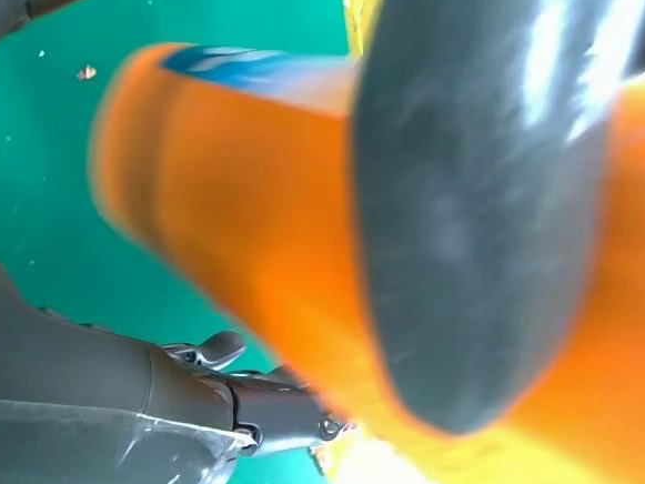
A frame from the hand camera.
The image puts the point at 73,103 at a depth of 225 millimeters.
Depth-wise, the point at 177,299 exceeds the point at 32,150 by 69 millimeters.
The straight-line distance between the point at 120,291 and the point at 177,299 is 35 millimeters.
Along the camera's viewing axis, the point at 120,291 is 270 millimeters out.
